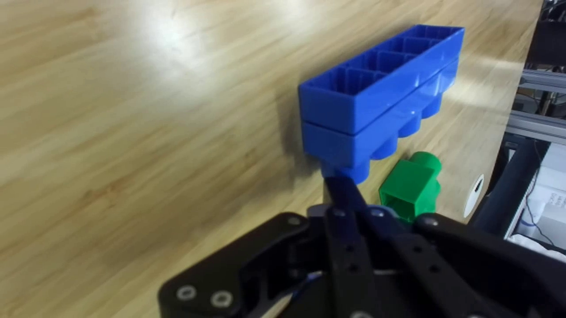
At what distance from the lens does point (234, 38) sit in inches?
4.94

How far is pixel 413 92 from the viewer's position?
183 millimetres

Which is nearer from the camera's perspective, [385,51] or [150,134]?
[150,134]

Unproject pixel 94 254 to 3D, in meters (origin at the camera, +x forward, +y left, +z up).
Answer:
(0.111, 0.064, -0.032)

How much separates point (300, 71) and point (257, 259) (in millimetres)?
97

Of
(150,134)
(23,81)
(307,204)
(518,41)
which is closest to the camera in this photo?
(23,81)

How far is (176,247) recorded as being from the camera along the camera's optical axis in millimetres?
136

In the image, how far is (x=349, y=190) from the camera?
0.489 feet

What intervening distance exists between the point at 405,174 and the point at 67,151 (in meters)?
0.260

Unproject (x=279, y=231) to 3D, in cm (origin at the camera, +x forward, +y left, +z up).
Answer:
(11.3, 0.1, -2.5)

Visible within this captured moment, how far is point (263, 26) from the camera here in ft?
0.441

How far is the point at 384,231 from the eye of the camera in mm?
111

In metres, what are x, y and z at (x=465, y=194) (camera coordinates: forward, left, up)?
(0.618, -0.347, -0.064)

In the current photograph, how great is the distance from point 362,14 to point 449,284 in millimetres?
154

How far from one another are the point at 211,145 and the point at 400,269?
8.4 cm

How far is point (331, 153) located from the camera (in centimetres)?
16.5

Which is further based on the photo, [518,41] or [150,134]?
[518,41]

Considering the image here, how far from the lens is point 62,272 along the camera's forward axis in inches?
4.14

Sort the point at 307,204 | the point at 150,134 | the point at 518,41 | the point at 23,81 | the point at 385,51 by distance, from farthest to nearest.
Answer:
the point at 518,41
the point at 307,204
the point at 385,51
the point at 150,134
the point at 23,81

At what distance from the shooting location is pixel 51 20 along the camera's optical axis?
3.27 inches

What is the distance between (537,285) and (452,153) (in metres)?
0.392

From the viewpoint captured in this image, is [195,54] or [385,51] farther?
[385,51]

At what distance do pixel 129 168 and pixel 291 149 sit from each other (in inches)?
3.36
